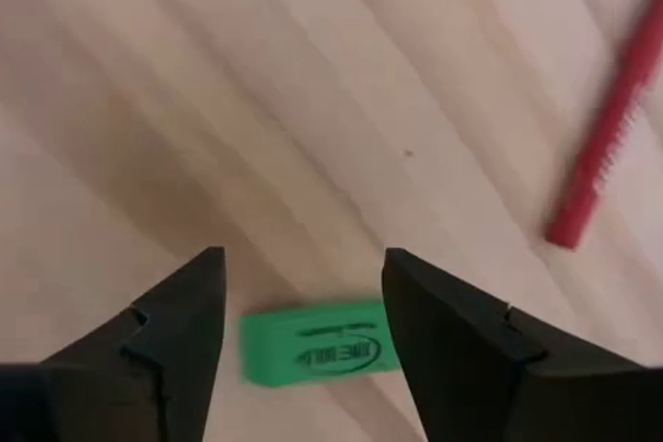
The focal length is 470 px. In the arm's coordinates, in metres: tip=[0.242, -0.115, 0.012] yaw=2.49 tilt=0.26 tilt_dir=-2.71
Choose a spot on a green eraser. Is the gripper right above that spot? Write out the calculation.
Green eraser: at (315, 346)
Where the gripper would land: (294, 243)
Error right in the picture ≈ 0.005 m
Error up in the picture ≈ -0.028 m
Picture right, in the arm's axes = (cos(yaw), sin(yaw)) = (cos(2.49), sin(2.49)) = (-0.795, 0.606)
Picture up, in the arm's axes = (-sin(yaw), cos(yaw)) = (-0.606, -0.795)
Move = error right × picture right + error up × picture up = 0.005 × (-0.795, 0.606) + (-0.028) × (-0.606, -0.795) = (0.013, 0.025) m
New position = tip + move = (0.242, -0.115) + (0.013, 0.025) = (0.255, -0.090) m
Length of the move = √(0.013² + 0.025²) = 0.028 m
Lined up (within 0.02 m)? 0.028 ≥ 0.02, so no
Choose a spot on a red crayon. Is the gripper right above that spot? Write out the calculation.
Red crayon: at (619, 105)
Where the gripper would land: (294, 243)
Error right in the picture ≈ 0.093 m
Error up in the picture ≈ 0.038 m
Picture right, in the arm's axes = (cos(yaw), sin(yaw)) = (cos(2.49), sin(2.49)) = (-0.795, 0.606)
Picture up, in the arm's axes = (-sin(yaw), cos(yaw)) = (-0.606, -0.795)
Move = error right × picture right + error up × picture up = 0.093 × (-0.795, 0.606) + 0.038 × (-0.606, -0.795) = (-0.097, 0.026) m
New position = tip + move = (0.242, -0.115) + (-0.097, 0.026) = (0.145, -0.089) m
Length of the move = √((-0.097)² + 0.026²) = 0.100 m
Lined up (within 0.02 m)? 0.100 ≥ 0.02, so no
